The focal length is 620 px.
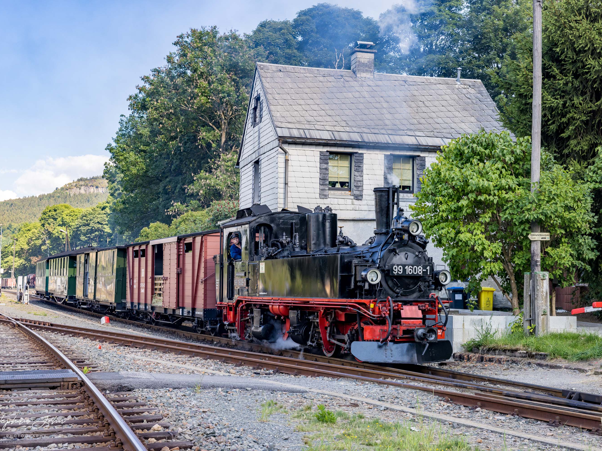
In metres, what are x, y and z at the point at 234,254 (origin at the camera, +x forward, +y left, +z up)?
(14.07, 1.51, -0.66)

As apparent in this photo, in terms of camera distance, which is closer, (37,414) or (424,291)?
(37,414)

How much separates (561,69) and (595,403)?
10.9m

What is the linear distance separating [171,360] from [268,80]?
497 inches

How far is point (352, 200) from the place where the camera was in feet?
64.9

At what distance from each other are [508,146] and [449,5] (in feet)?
106

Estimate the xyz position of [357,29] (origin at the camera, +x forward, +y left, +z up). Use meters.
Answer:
(48.24, -4.39, 15.31)

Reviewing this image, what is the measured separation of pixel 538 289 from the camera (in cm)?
1195

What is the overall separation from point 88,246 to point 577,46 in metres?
25.8

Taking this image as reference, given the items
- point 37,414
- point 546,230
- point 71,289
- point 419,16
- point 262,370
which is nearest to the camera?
point 37,414

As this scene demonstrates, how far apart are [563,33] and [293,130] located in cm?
818

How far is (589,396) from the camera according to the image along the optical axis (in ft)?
23.7

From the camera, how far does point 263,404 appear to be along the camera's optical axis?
7087 millimetres

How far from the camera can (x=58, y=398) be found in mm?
7333

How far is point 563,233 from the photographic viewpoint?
13.0 meters

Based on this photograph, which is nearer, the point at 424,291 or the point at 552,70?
the point at 424,291

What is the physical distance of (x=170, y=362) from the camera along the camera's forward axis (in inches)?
434

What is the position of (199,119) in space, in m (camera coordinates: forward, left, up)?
(40.22, 6.54, 6.89)

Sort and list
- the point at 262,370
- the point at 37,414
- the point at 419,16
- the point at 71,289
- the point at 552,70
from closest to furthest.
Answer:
the point at 37,414, the point at 262,370, the point at 552,70, the point at 71,289, the point at 419,16

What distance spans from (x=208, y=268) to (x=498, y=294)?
31.4ft

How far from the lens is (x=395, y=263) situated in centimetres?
1015

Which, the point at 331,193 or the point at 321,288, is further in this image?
the point at 331,193

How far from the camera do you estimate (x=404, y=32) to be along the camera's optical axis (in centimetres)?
4372
